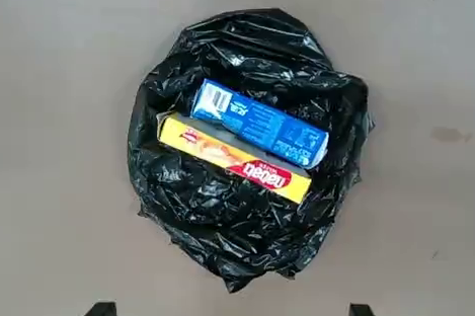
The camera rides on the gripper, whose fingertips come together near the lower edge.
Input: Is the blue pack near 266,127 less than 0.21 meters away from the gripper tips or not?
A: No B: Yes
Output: A
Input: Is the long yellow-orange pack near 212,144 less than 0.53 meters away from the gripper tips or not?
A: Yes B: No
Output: A
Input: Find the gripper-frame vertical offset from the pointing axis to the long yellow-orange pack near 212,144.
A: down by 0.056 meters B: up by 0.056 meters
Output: B
